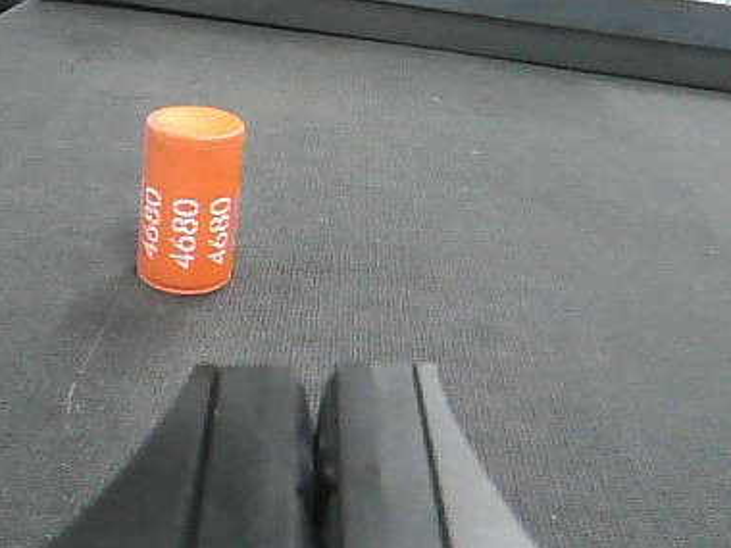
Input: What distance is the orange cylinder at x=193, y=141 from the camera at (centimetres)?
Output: Around 41.3cm
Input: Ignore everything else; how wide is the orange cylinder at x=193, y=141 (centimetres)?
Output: Around 4.3cm
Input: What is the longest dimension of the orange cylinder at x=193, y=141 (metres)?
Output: Around 0.087m
